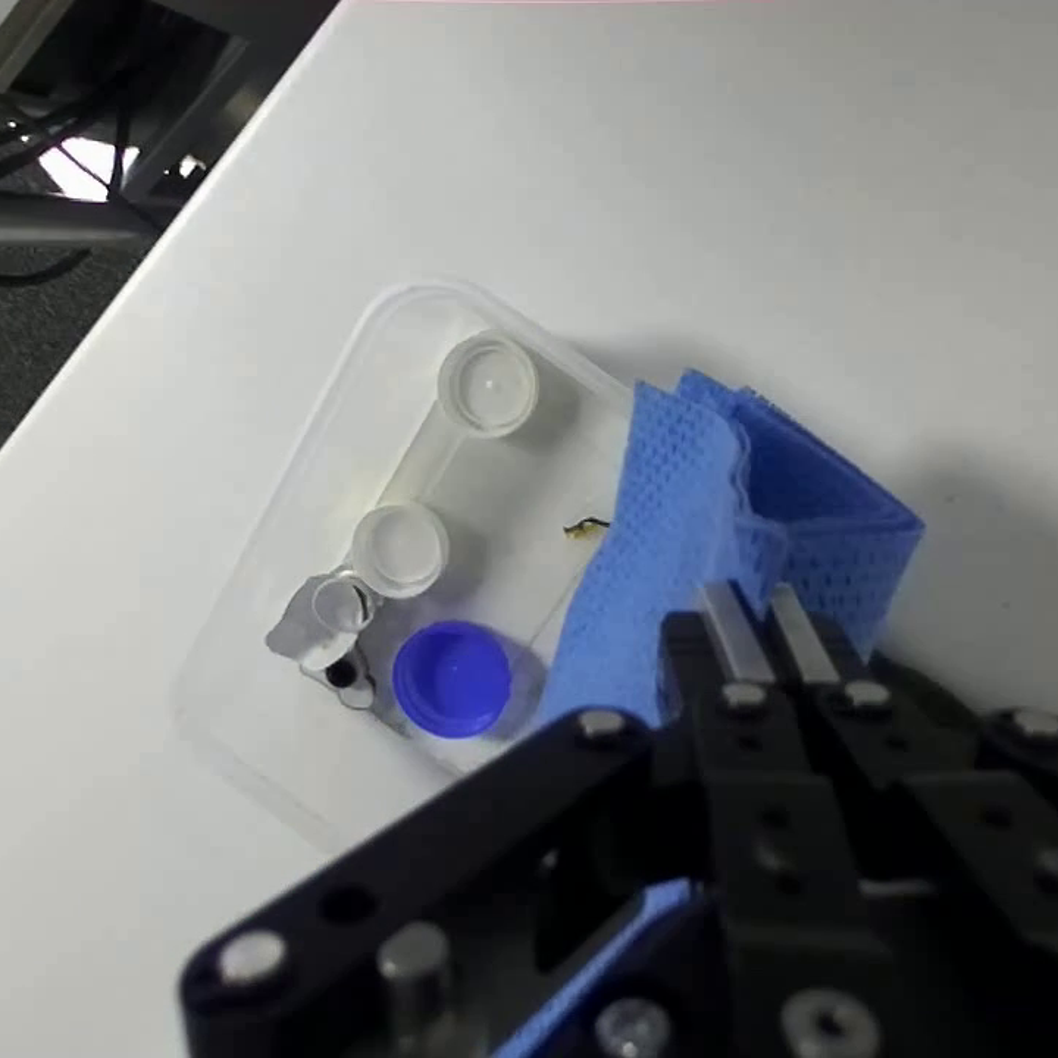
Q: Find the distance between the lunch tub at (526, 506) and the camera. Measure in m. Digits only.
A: 0.342
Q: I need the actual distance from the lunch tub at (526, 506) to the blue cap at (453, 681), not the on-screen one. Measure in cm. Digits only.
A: 6.5
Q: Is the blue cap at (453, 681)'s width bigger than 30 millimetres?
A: yes
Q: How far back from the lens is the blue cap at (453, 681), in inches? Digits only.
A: 14.1
